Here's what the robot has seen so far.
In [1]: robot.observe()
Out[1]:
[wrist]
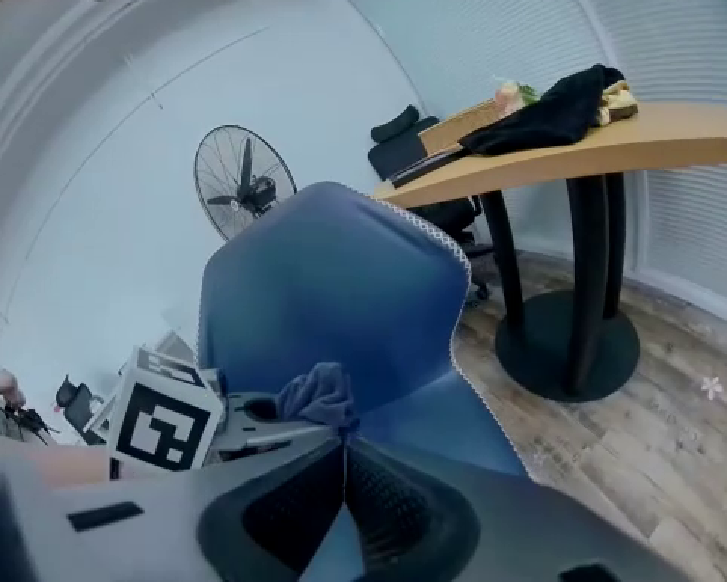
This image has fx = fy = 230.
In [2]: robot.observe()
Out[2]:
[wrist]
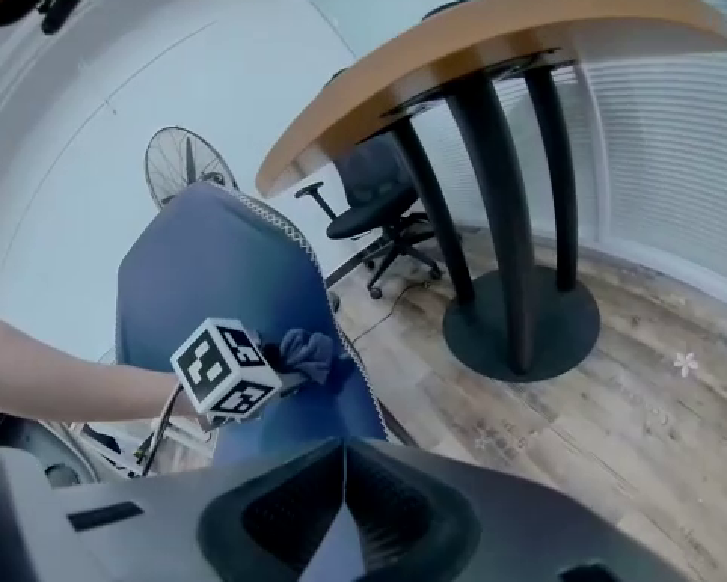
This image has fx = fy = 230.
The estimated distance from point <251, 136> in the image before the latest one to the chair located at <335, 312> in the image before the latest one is 94.0 centimeters.
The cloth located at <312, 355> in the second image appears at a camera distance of 31.6 centimeters.
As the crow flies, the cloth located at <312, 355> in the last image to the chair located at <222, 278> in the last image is 17.8 centimeters.
